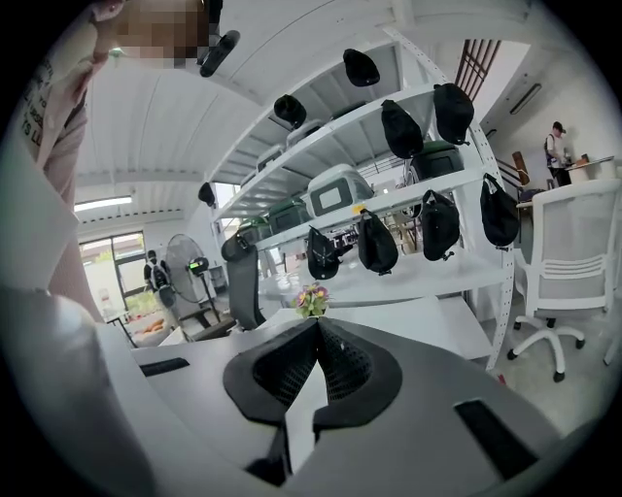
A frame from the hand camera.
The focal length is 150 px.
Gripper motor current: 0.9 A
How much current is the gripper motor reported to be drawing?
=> The gripper motor is drawing 0.9 A.
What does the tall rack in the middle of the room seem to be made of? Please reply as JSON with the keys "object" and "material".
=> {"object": "rack", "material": "painted metal"}
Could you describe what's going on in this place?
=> This is a bright indoor workspace with a metal ceiling, seen through a round, wide-angle view with a dark gripper at the bottom. A white shelving unit holds plastic bins and has several black items hanging from it. A few people are around the room, along with a standing fan and a white office chair.
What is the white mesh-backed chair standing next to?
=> The end of the shelving unit
What's the depth to the shelving located at <438, 276>?
=> That's 56.1 centimeters.
